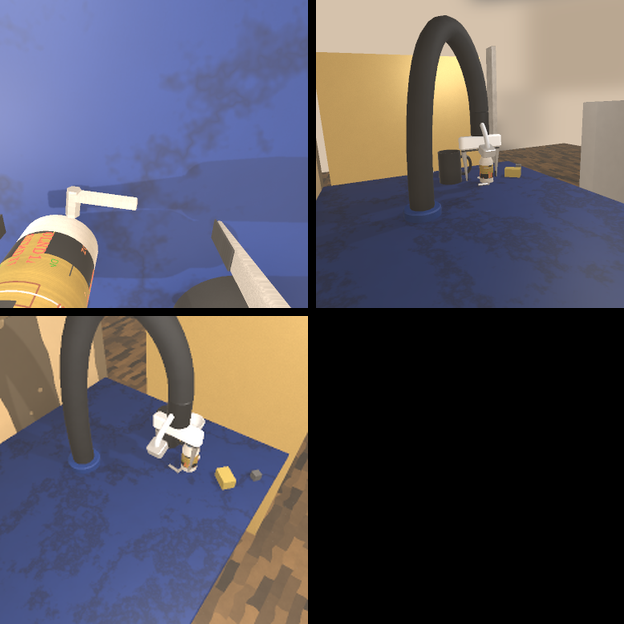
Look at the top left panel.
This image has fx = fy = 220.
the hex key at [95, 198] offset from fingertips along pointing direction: 1.4 centimeters.
